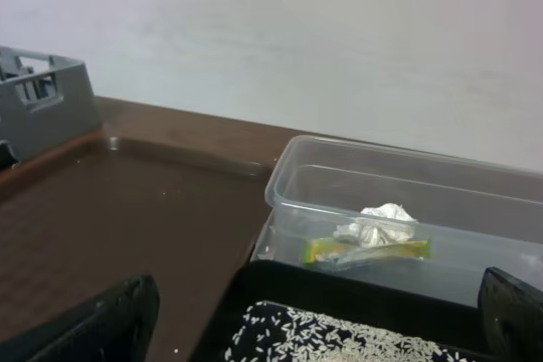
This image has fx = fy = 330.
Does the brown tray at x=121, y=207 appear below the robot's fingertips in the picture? no
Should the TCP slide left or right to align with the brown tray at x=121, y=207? left
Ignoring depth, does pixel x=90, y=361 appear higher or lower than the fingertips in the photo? lower
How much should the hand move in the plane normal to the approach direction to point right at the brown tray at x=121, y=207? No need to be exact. left 0.22 meters, down 0.11 meters
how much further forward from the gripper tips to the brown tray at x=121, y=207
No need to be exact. 0.25 meters
